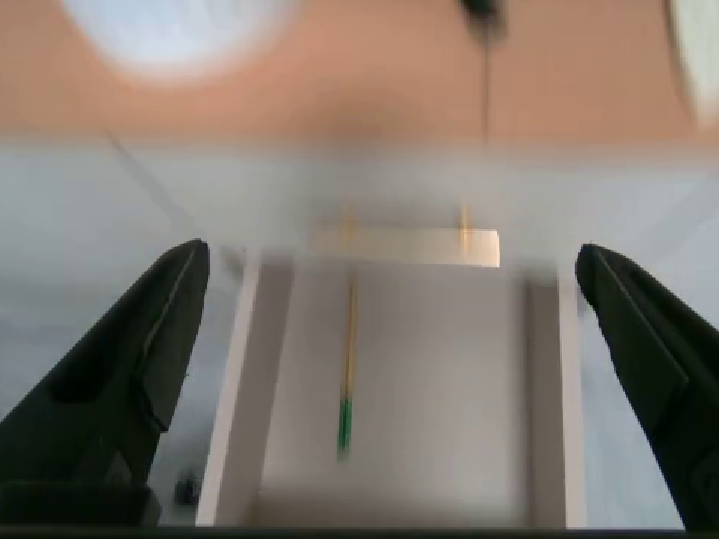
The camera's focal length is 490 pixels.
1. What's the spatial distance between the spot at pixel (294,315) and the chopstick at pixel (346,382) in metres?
0.110 meters
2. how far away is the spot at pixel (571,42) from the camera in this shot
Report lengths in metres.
0.288 meters
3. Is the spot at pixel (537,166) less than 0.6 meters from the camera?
Yes
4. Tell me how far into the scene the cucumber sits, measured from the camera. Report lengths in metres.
The camera can't see the cucumber from here.
